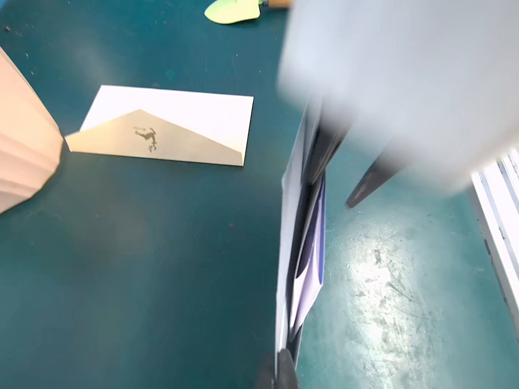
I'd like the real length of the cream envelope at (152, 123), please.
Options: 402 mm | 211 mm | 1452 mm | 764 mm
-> 211 mm
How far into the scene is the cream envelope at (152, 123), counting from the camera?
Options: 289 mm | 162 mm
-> 289 mm
